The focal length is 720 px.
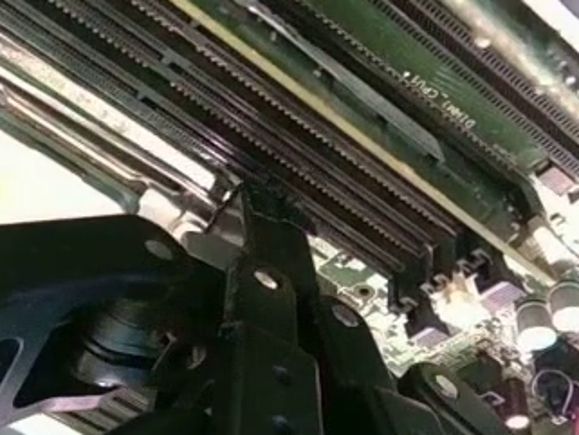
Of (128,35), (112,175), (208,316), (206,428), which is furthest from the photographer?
(112,175)

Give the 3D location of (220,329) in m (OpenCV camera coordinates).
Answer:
(-0.010, 0.016, 0.104)

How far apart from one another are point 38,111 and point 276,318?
7.6 centimetres

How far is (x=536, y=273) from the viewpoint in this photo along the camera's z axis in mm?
155

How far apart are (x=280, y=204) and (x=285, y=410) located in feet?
0.233

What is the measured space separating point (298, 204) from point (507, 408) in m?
0.081

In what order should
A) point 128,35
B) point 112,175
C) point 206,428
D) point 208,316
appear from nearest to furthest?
point 206,428 → point 208,316 → point 128,35 → point 112,175

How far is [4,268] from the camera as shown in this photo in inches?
3.42

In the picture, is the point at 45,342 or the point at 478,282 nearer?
the point at 45,342

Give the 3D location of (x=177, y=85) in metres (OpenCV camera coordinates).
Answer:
(-0.023, -0.026, 0.144)

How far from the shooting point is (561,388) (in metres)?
0.174

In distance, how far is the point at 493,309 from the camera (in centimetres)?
15.5

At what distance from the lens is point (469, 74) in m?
0.129

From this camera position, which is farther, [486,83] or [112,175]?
[112,175]

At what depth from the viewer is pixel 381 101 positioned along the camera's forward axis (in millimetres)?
141

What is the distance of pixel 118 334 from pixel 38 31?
68 millimetres

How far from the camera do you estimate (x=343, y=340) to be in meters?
0.116

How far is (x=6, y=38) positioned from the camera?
5.58 inches

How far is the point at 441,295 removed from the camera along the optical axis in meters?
0.157

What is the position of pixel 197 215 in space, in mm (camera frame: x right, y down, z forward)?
(-21, 0, 162)

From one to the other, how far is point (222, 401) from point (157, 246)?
39mm

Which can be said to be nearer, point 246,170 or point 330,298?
point 330,298
